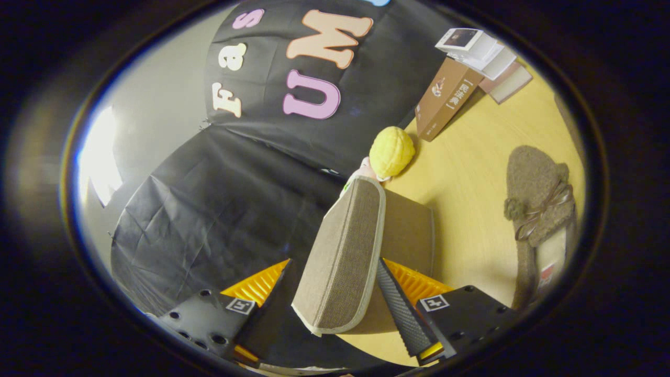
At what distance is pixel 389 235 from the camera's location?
0.221 meters

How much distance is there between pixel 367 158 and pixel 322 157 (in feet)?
1.471

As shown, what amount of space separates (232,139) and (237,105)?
300 millimetres

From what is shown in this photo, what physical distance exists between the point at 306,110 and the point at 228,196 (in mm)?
675

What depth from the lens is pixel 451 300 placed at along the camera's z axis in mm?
59

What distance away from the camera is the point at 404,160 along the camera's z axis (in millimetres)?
446

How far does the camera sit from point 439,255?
9.00 inches

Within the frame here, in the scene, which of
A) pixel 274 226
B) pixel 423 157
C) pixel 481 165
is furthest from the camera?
pixel 274 226

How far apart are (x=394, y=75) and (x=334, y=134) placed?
49.3cm

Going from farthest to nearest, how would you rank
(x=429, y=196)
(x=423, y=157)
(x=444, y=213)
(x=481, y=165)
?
(x=423, y=157), (x=429, y=196), (x=444, y=213), (x=481, y=165)

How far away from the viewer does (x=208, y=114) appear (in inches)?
39.00

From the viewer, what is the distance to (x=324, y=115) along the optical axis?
799 millimetres

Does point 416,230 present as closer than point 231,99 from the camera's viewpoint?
Yes

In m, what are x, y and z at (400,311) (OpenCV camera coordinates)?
(0.037, 0.080, 0.075)

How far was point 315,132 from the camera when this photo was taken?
911 millimetres

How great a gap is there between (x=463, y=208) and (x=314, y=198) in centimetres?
79.2

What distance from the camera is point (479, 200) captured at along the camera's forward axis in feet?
0.633

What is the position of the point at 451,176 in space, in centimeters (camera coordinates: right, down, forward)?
(21.5, -4.1, 27.5)

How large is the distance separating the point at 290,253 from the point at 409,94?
955mm

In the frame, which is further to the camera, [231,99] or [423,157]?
[231,99]

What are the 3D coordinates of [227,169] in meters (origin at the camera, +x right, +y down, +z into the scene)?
(-0.683, -0.181, 0.888)

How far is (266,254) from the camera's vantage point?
67.6 cm

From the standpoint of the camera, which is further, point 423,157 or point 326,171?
point 326,171
